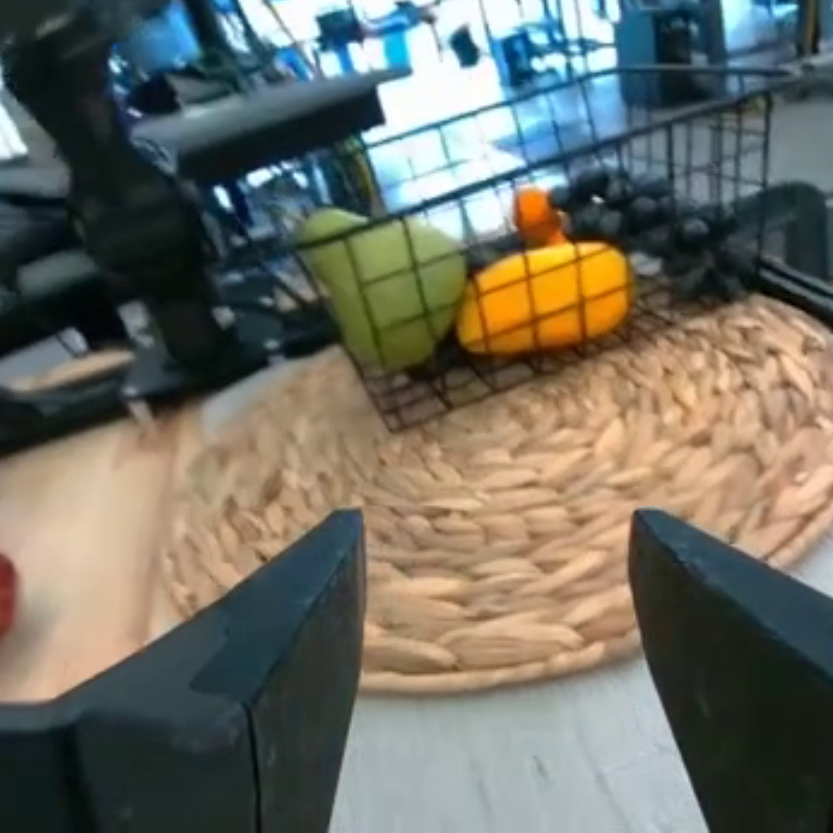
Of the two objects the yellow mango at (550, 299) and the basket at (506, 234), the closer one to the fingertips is the yellow mango.
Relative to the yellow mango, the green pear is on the left in the image.
